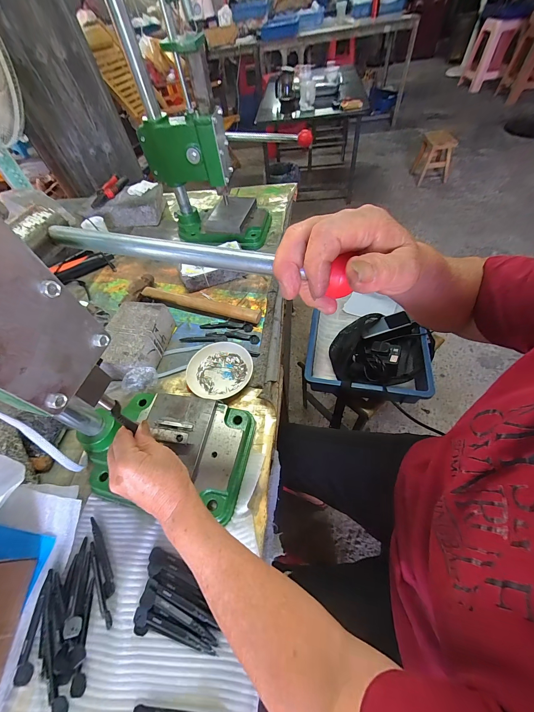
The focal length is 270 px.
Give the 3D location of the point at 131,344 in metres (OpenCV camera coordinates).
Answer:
(-0.242, -0.020, 0.485)

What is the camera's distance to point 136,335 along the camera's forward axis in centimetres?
49.7

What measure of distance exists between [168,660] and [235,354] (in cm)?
40.4

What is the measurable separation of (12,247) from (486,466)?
1.215 ft

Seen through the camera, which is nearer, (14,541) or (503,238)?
(14,541)

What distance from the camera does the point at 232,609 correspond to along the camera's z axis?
0.222 meters

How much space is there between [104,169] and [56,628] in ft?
5.990

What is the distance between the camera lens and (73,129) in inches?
49.41

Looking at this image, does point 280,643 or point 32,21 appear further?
point 32,21

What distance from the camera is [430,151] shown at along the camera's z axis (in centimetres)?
146.0

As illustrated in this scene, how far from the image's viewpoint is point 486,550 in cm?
21.5

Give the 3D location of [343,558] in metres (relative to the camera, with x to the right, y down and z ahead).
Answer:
(0.207, 0.549, 0.742)

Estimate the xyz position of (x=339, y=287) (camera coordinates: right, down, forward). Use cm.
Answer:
(5.0, -4.7, 18.8)

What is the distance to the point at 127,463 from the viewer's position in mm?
270

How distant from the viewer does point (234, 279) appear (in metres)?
0.650

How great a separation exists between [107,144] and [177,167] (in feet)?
3.854

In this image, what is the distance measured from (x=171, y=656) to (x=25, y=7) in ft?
6.105

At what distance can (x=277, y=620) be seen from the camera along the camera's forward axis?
0.212 m

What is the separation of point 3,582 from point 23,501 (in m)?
0.096

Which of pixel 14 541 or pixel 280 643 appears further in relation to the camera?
pixel 14 541

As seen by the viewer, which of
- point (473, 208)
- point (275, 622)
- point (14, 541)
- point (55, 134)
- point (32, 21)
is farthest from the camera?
point (473, 208)

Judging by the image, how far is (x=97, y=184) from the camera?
1468 mm

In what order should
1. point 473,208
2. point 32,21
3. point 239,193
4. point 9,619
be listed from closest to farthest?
point 9,619 < point 239,193 < point 32,21 < point 473,208
